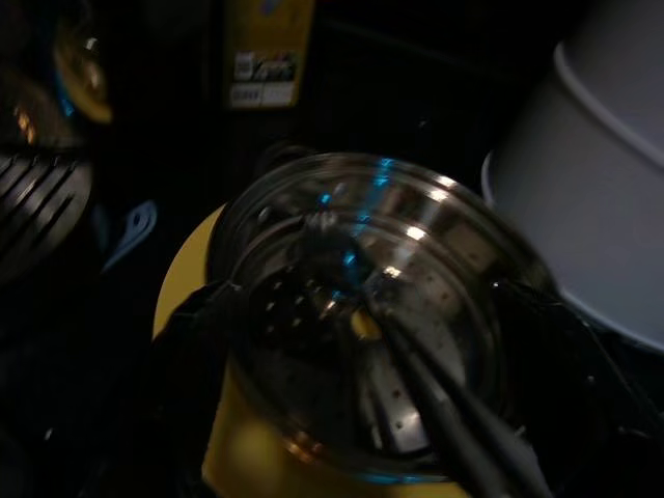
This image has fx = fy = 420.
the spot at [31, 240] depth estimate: 0.197 metres
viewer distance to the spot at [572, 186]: 0.263 metres
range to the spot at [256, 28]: 0.305 metres
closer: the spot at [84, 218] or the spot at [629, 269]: the spot at [84, 218]
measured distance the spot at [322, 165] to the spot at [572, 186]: 0.159 metres
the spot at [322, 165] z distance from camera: 0.231 metres
